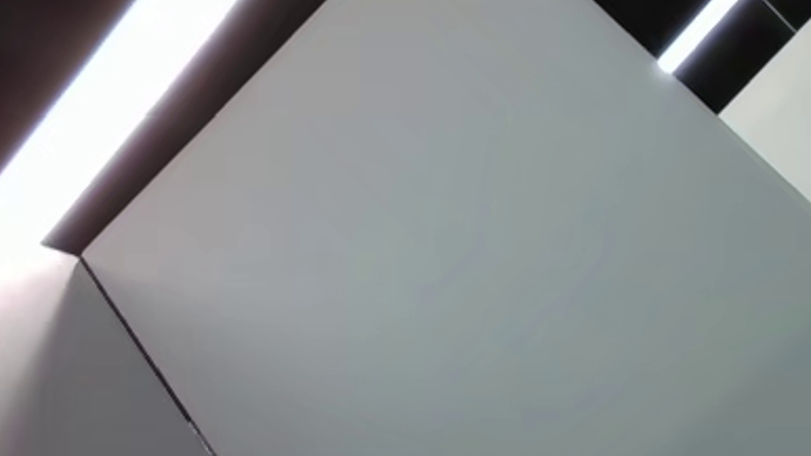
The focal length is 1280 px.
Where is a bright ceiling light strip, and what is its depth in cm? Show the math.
Position in the image: (185, 3)
Edge pixels: (130, 8), (193, 58)
Apparent size = √((193 - 130)² + (58 - 8)²) = 80 px
Actual size ≈ 21.1 cm
Distance = focal length × actual size / apparent size = 1280 × 21.1 / 80 = 337.6 cm
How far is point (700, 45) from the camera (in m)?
4.71
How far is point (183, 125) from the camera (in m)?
3.57
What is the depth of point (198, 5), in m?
3.17
